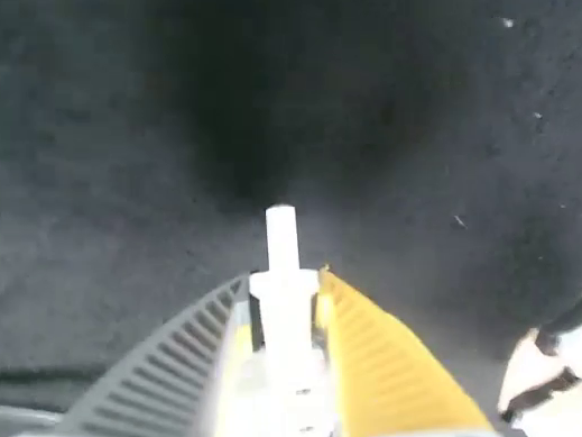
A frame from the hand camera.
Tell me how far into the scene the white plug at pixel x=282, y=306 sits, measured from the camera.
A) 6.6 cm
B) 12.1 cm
B) 12.1 cm
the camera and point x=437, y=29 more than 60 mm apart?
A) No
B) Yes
B) Yes
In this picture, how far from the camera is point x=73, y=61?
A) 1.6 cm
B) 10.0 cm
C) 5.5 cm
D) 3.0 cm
B) 10.0 cm
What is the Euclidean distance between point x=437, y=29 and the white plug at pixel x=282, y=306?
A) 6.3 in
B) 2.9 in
B) 2.9 in
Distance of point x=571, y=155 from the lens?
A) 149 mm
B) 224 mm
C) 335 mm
A) 149 mm
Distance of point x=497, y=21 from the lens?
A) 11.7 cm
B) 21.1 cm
A) 11.7 cm
